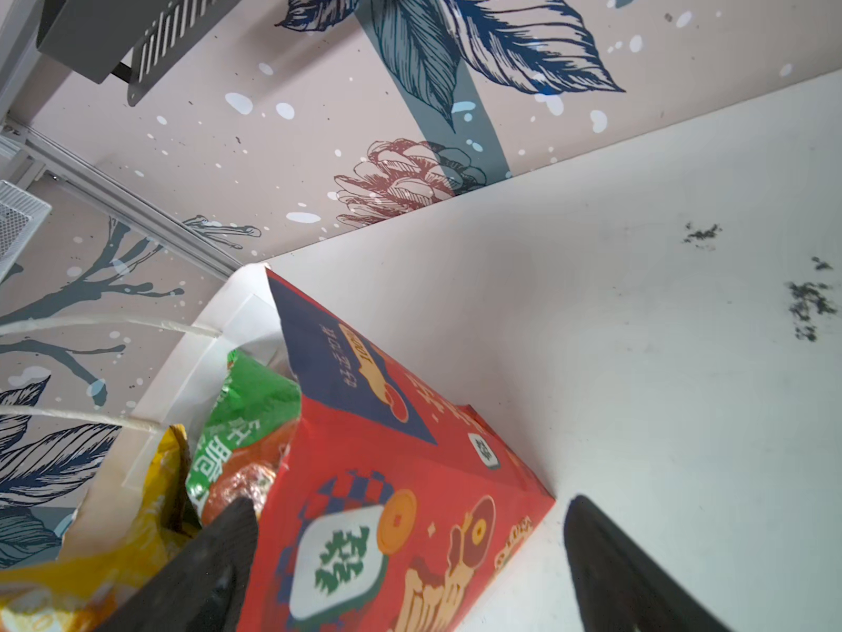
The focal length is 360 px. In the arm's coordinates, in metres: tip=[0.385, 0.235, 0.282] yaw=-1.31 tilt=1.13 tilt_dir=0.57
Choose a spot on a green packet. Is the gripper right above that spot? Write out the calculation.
Green packet: pixel (246, 399)
Where the gripper would land: (584, 540)
Offset right in the picture ≈ -0.123 m
Offset up in the picture ≈ 0.061 m
Picture right, in the arm's axes = (cos(yaw), sin(yaw)) = (cos(-1.31), sin(-1.31)) = (0.258, -0.966)
Picture up, in the arm's axes = (-sin(yaw), cos(yaw)) = (0.966, 0.258)
Move = offset right × picture right + offset up × picture up = -0.123 × (0.258, -0.966) + 0.061 × (0.966, 0.258) = (0.027, 0.135) m
Goal = tip + move = (0.385, 0.235) + (0.027, 0.135) = (0.412, 0.370) m
Length of the move = √(0.027² + 0.135²) = 0.138 m
Lined up (within 0.02 m)? 0.138 ≥ 0.02, so no
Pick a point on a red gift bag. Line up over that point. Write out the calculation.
Red gift bag: pixel (400, 493)
Where the gripper would land: (584, 540)
Offset right in the picture ≈ -0.042 m
Offset up in the picture ≈ 0.014 m
Picture right, in the arm's axes = (cos(yaw), sin(yaw)) = (cos(-1.31), sin(-1.31)) = (0.258, -0.966)
Picture up, in the arm's axes = (-sin(yaw), cos(yaw)) = (0.966, 0.258)
Move = offset right × picture right + offset up × picture up = -0.042 × (0.258, -0.966) + 0.014 × (0.966, 0.258) = (0.003, 0.044) m
Goal = tip + move = (0.385, 0.235) + (0.003, 0.044) = (0.388, 0.279) m
Length of the move = √(0.003² + 0.044²) = 0.044 m
Lined up before the move (within 0.02 m)? 0.044 ≥ 0.02, so no
